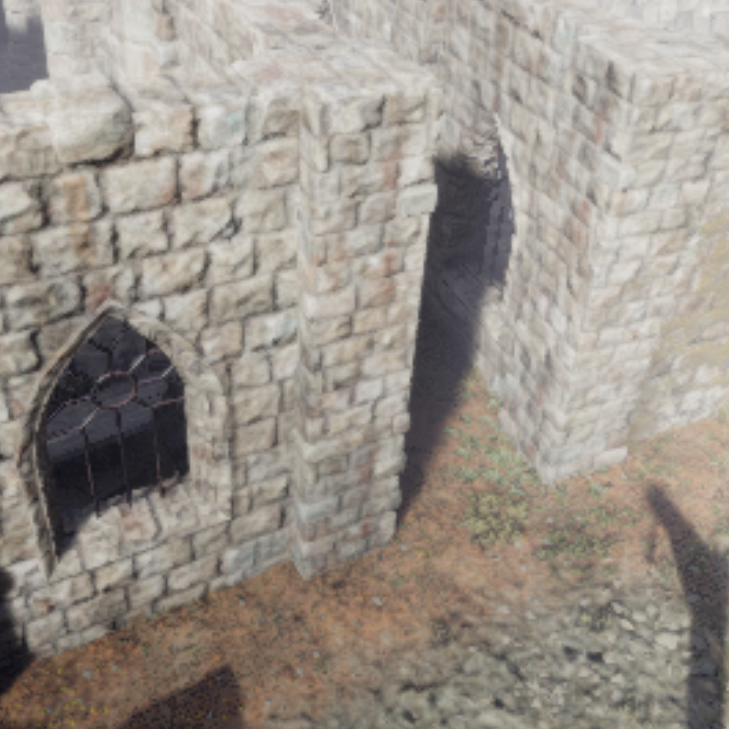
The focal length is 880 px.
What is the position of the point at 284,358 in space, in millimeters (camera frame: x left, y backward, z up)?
(852, -9371, 99)

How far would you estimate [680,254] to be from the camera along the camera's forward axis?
35.6ft

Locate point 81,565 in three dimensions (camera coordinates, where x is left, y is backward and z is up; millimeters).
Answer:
(3063, -9724, -2118)

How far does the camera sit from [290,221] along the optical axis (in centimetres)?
832

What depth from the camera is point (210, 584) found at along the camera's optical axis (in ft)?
36.2

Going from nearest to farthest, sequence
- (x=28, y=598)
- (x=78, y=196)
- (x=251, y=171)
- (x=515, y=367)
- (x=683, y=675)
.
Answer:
1. (x=78, y=196)
2. (x=251, y=171)
3. (x=28, y=598)
4. (x=683, y=675)
5. (x=515, y=367)

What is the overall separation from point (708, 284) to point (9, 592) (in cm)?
936

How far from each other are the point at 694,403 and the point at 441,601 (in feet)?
17.1

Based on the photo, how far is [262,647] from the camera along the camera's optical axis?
10.6 metres

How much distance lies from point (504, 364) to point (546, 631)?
4344mm

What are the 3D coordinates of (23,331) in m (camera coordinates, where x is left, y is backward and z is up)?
(2.97, -7.66, 0.32)

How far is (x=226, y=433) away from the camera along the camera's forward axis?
9.55m

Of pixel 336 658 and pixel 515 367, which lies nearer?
pixel 336 658

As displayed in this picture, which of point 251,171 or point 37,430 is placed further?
point 37,430

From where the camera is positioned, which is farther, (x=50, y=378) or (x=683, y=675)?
(x=683, y=675)

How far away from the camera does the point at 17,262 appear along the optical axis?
23.8ft

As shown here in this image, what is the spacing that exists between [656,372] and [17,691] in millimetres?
9093

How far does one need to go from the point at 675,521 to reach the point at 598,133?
5551 mm

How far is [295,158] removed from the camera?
7919 mm

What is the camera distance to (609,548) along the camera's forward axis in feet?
38.5

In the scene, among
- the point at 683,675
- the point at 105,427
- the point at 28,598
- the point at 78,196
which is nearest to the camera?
the point at 78,196

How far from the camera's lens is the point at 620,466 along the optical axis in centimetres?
1309

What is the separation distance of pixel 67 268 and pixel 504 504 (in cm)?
720
